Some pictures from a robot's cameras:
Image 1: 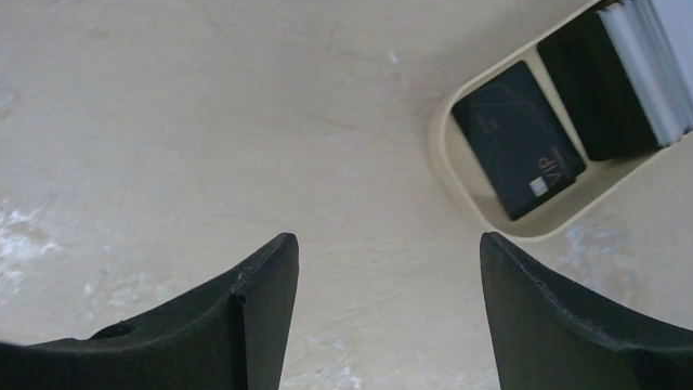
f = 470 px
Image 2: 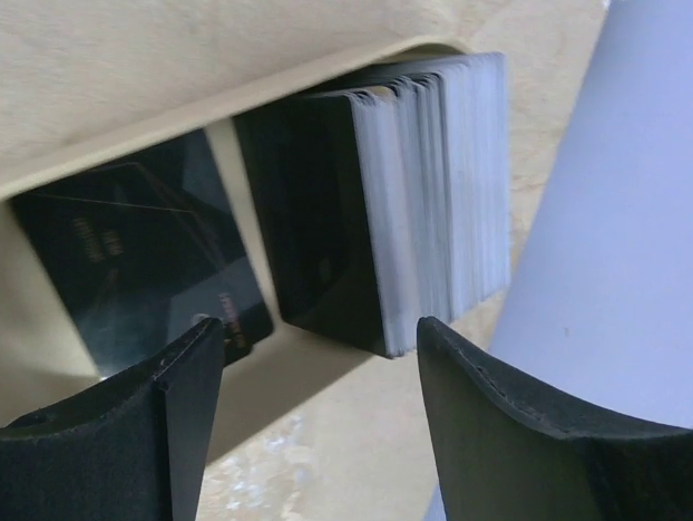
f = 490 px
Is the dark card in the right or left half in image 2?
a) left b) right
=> a
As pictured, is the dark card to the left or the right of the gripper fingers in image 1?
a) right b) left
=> a
